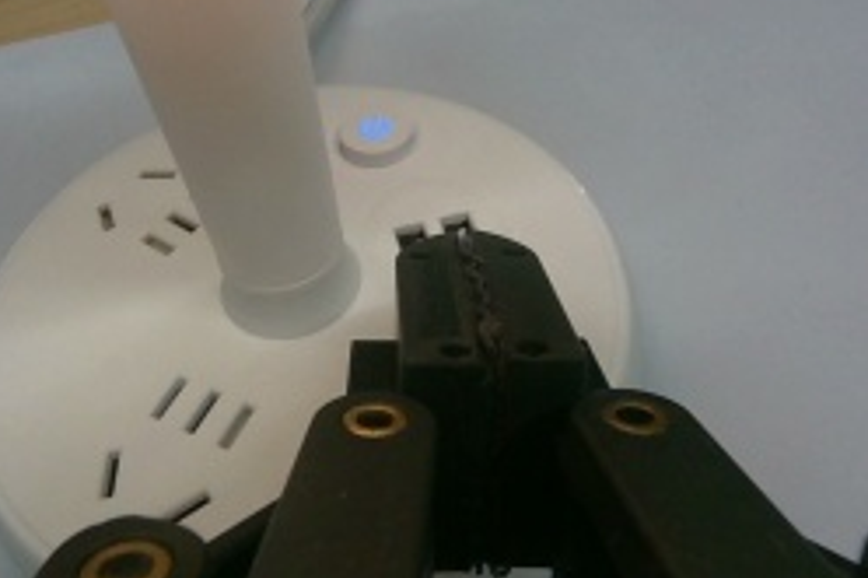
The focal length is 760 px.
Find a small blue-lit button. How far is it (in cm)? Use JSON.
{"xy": [376, 138], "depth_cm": 15.3}
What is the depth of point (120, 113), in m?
0.22
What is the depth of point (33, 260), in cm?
14.3
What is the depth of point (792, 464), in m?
0.14
